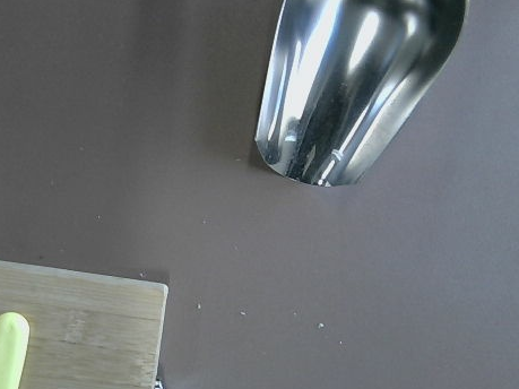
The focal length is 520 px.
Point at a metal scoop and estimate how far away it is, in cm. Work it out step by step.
Position in the image: (366, 34)
Edge pixels: (273, 49), (431, 82)
Apparent span = sqrt((431 - 273)**2 + (82 - 49)**2) = 161 px
Real span ~ 9.2 cm
Depth = focal length * real span / apparent span = 520 * 9.2 / 161 = 29.7 cm
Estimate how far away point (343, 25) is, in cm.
29.6
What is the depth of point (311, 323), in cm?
34.4
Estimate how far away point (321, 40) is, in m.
0.297
